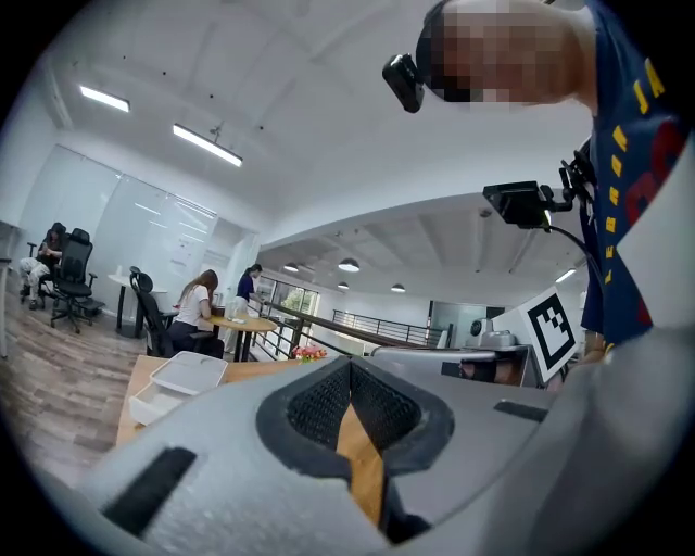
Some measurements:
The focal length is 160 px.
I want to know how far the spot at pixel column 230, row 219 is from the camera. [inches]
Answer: about 109 inches
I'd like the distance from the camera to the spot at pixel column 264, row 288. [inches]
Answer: about 238 inches
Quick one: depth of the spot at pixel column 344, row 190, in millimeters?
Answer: about 2036 millimeters
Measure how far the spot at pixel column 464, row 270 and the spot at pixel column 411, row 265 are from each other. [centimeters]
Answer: about 204 centimeters
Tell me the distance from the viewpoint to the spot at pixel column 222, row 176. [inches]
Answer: about 97 inches
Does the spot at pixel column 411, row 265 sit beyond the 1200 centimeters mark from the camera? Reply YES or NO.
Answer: NO
